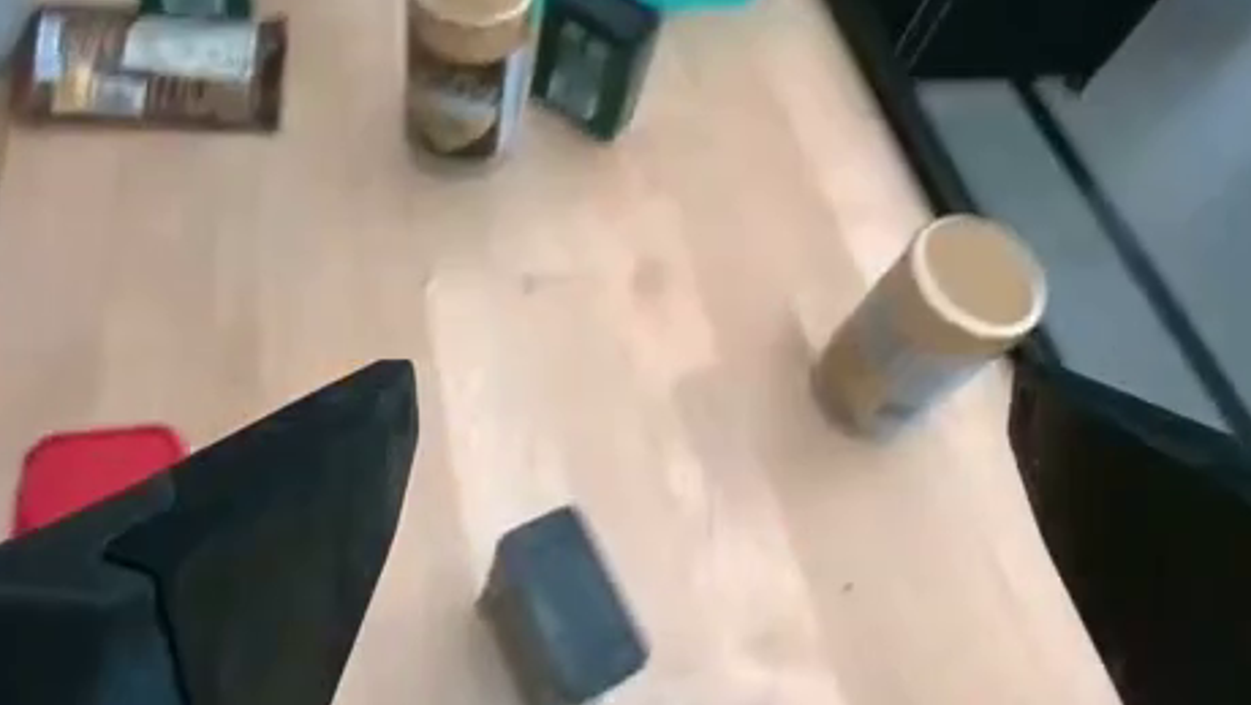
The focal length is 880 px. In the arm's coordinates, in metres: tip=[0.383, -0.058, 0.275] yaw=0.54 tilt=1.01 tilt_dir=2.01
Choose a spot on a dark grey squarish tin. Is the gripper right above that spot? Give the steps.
Dark grey squarish tin: at (564, 608)
Spot straight below the gripper: (563, 693)
Gap right in the image ≈ 0.000 m
Gap up in the image ≈ 0.025 m
Image right, in the arm's axes = (cos(yaw), sin(yaw)) = (cos(0.54), sin(0.54)) = (0.858, 0.514)
Image up, in the arm's axes = (-sin(yaw), cos(yaw)) = (-0.514, 0.858)
Move = gap right × image right + gap up × image up = 0.000 × (0.858, 0.514) + 0.025 × (-0.514, 0.858) = (-0.013, 0.021) m
New position = tip + move = (0.383, -0.058) + (-0.013, 0.021) = (0.370, -0.037) m
Distance to move = √((-0.013)² + 0.021²) = 0.025 m
Lined up (within 0.02 m)? 0.025 ≥ 0.02, so no
